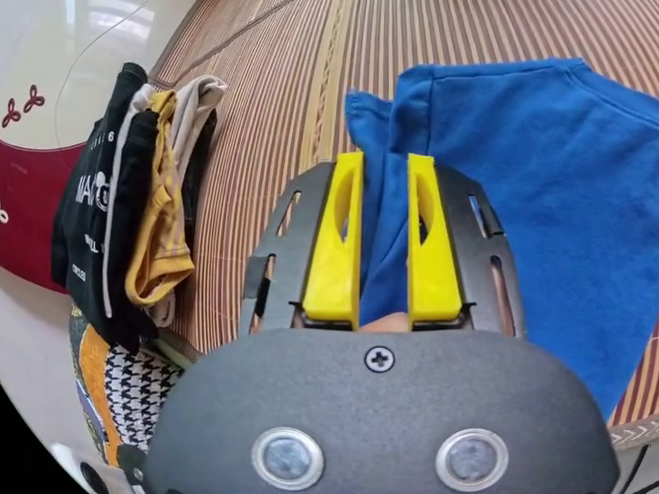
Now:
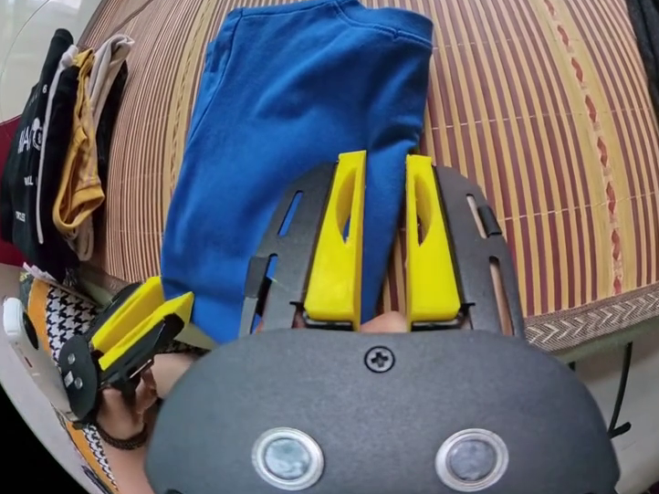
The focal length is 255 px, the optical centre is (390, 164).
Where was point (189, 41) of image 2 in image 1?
[315, 93]
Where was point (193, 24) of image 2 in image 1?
[316, 70]
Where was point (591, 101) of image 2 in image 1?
out of view
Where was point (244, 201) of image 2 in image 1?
hidden
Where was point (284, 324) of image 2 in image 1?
on the gripper
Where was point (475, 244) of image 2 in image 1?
on the gripper
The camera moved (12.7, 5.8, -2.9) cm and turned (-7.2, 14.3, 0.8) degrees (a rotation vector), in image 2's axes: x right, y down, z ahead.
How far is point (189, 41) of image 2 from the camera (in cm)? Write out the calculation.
Same point in image 1: (315, 93)
Lens distortion: too large to triangulate
Depth ≈ 26.7 cm
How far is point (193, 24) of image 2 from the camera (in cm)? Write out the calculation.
Same point in image 1: (316, 70)
Lens distortion: too large to triangulate
Depth ≈ 27.6 cm
